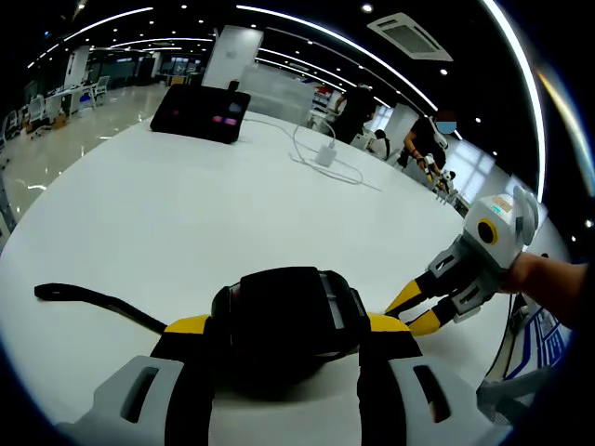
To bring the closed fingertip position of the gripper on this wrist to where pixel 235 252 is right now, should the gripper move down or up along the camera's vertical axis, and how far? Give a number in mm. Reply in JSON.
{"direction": "up", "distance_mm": 30}

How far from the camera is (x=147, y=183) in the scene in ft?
0.729

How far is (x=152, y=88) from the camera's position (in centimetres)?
309.1

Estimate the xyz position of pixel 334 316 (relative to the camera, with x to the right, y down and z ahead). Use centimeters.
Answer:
(1.9, 4.1, 8.0)

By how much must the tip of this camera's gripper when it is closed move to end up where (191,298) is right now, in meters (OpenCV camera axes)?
(-0.087, 0.003, 0.025)

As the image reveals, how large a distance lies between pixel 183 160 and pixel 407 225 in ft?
1.717

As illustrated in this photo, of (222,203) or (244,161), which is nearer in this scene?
(222,203)

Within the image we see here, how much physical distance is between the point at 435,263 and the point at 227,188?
0.298m

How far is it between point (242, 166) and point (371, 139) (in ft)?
11.482

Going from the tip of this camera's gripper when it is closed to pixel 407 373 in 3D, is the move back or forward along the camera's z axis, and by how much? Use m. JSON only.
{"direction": "back", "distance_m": 0.070}

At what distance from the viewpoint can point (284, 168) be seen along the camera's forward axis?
41.5cm

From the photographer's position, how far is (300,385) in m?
0.115

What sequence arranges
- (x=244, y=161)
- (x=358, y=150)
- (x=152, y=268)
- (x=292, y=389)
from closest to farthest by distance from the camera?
(x=292, y=389) < (x=152, y=268) < (x=244, y=161) < (x=358, y=150)

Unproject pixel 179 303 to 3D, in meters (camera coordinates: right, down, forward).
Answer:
(-0.091, 0.064, 0.133)

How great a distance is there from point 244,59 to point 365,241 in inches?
197.56

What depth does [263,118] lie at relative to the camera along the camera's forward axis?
2.670 ft

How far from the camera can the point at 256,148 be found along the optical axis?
45.6 centimetres

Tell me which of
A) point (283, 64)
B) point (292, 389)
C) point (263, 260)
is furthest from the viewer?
point (283, 64)

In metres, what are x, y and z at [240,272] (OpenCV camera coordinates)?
(-0.049, 0.045, 0.180)

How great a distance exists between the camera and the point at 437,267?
17.9 centimetres

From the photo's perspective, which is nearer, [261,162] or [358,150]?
[261,162]

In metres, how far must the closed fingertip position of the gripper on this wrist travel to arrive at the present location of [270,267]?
0.089

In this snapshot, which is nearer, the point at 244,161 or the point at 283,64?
the point at 244,161

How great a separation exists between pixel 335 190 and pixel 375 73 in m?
5.846

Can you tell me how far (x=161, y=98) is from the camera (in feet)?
9.941

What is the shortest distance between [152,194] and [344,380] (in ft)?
0.978

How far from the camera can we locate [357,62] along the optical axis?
12.627ft
